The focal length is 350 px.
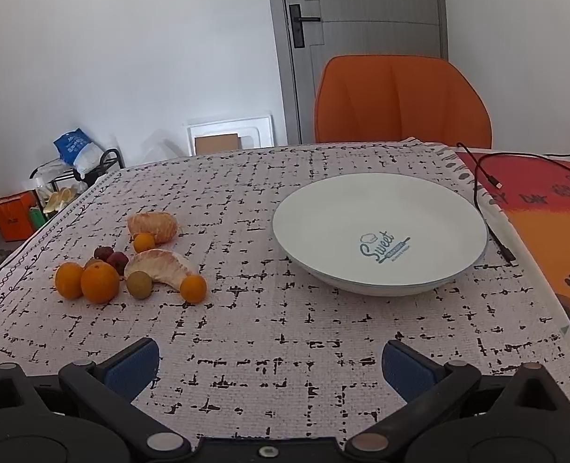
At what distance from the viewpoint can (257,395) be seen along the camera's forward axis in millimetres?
210

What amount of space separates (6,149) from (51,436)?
2783 millimetres

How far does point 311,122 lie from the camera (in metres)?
1.780

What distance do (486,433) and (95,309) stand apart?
0.336 m

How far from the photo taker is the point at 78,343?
0.261 meters

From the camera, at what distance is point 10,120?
5.865 feet

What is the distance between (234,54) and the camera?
5.350ft

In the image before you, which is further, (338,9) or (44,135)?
(44,135)

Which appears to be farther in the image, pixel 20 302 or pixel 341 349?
pixel 20 302

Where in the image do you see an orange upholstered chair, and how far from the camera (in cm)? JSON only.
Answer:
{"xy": [401, 99], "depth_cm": 84.0}

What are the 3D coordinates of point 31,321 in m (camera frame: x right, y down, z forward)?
(-0.263, 0.089, 0.283)

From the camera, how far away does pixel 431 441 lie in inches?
2.02

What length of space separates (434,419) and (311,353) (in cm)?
18.5

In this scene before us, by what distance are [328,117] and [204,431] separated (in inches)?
28.59

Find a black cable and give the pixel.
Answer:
[501, 247]

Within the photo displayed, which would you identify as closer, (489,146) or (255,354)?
(255,354)

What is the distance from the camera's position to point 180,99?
1.766 m

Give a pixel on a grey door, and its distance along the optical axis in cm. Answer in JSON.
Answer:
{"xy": [357, 19], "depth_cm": 148.8}

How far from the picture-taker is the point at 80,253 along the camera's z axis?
0.389 meters

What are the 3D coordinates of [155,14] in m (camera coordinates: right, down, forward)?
(-0.665, -1.174, 1.513)
